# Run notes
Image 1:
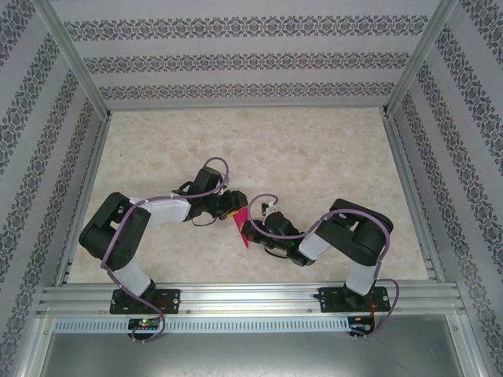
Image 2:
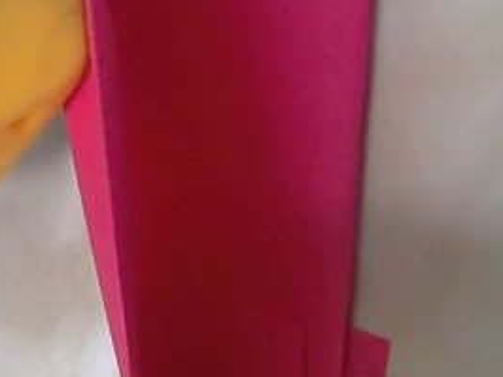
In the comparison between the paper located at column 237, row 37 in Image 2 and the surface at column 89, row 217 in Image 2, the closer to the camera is the paper located at column 237, row 37 in Image 2.
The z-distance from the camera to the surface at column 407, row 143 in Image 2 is 8.3 centimetres.
